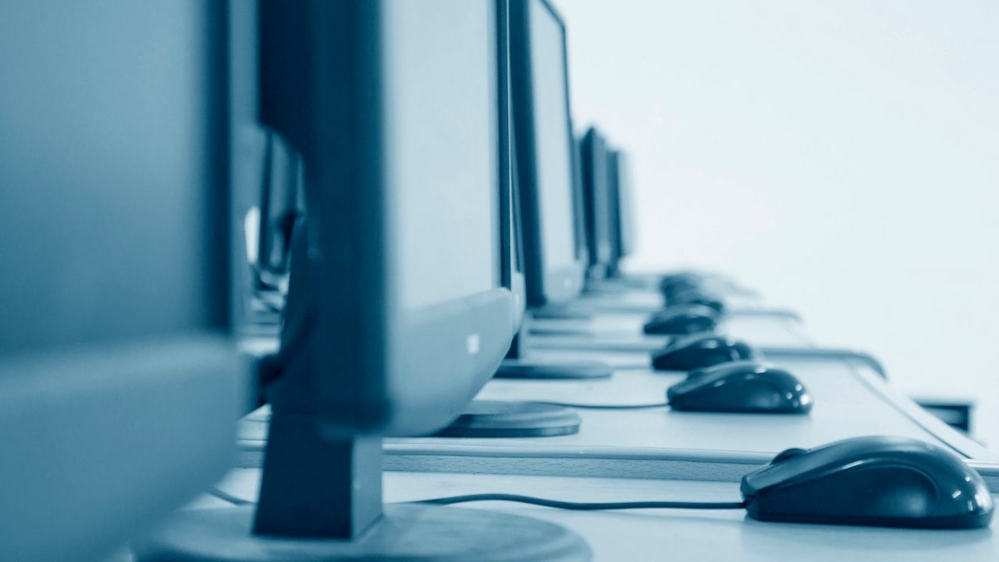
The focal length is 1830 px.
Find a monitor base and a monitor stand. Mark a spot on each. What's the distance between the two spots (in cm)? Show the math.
Monitor base: at (374, 543), depth ~ 93.1 cm
Monitor stand: at (346, 513), depth ~ 93.5 cm
Offset in the image plane ~ 2.1 cm
Depth offset = 93.5 - 93.1 = 0.4 cm
Straight-line distance = sqrt(offset in the image plane**2 + depth offset**2) = sqrt(2.1**2 + 0.4**2) = 2.1 cm
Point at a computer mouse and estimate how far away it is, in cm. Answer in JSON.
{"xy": [741, 390], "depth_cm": 140.8}
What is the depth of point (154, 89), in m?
0.71
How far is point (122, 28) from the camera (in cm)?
69.7
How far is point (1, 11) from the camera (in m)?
0.65
